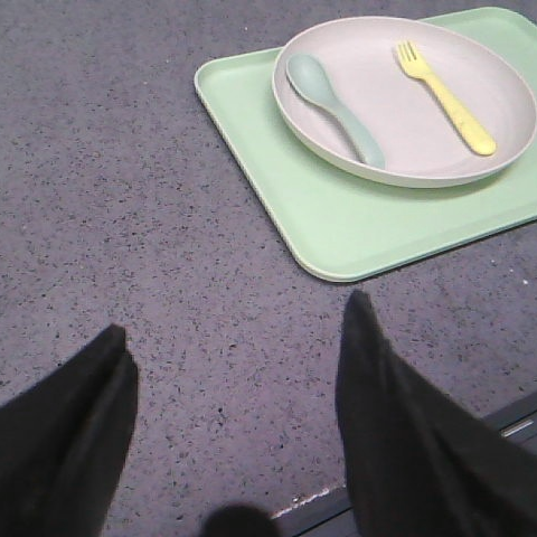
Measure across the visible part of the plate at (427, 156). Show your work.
Physical size ≈ 22.1 cm
Opposite edges: (272, 76), (536, 129)
Size in pixels = √((536 - 272)² + (129 - 76)²) = 269 px
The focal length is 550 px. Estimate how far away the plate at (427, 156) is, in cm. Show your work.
Depth = focal length · physical size / size in pixels = 550 · 22.1 / 269 = 45.2 cm
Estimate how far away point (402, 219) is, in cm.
41.4
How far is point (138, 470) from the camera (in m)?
0.295
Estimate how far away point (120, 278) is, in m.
0.371
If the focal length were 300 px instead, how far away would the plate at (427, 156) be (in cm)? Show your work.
Depth = focal length · physical size / size in pixels = 300 · 22.1 / 269 = 24.6 cm
